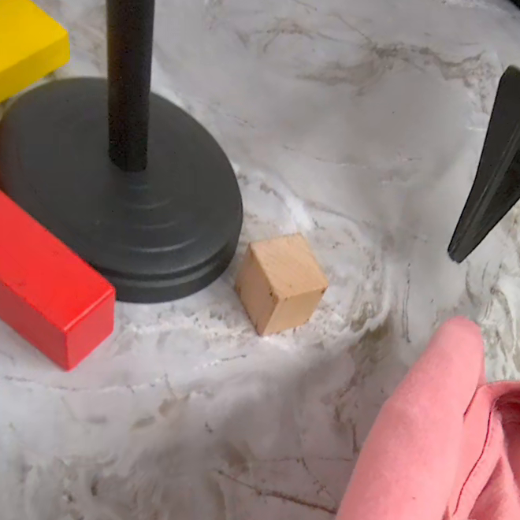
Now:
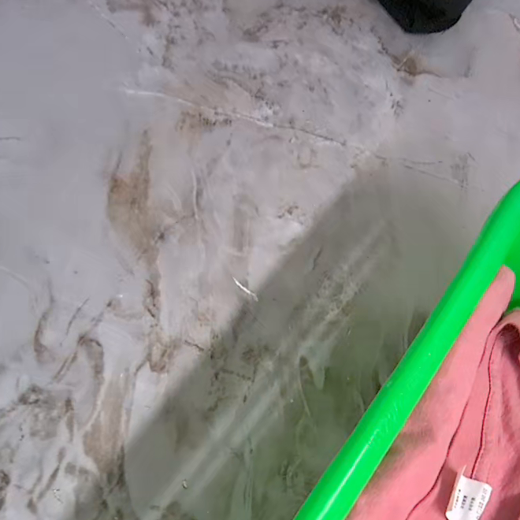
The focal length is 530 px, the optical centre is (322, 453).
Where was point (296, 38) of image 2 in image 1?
out of view
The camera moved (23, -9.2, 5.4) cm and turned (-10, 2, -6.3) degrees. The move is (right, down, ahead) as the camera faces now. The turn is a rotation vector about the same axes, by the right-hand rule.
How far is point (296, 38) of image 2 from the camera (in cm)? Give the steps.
Same point in image 1: out of view, so can't triangulate
Depth by eye ≈ 34.2 cm
